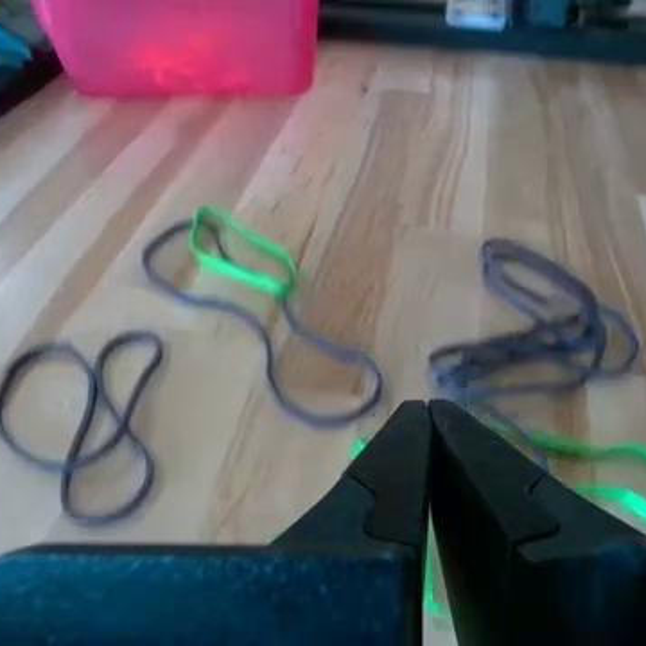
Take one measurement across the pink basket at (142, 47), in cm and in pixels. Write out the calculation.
True span: about 16.9 cm
Edges: (54, 48), (314, 48)
Span in pixels = 314 - 54 = 260 px
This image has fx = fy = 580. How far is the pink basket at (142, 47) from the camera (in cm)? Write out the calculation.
Distance = focal length * true span / span in pixels = 580 * 16.9 / 260 = 37.7 cm
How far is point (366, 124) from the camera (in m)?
0.390
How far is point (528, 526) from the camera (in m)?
0.061
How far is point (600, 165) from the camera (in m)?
0.359
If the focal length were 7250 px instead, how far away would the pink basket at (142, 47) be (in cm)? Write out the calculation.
Distance = focal length * true span / span in pixels = 7250 * 16.9 / 260 = 471.2 cm
